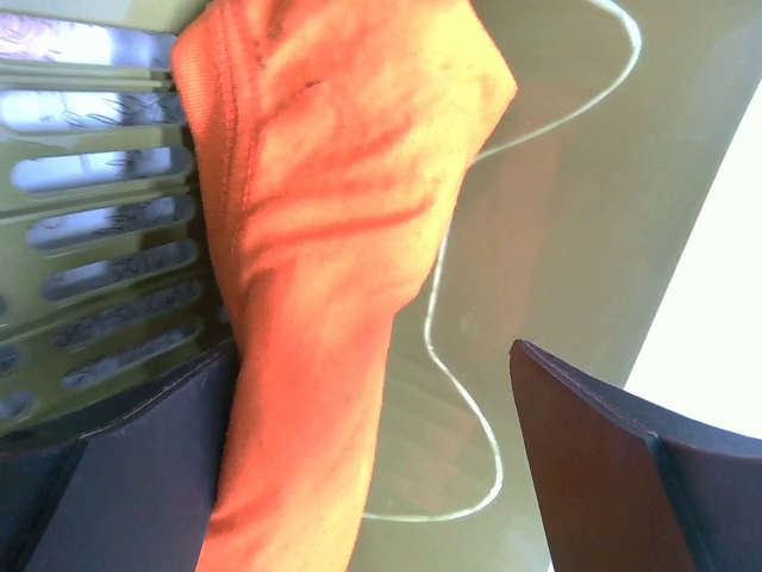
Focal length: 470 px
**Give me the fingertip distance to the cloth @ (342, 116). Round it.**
3 in

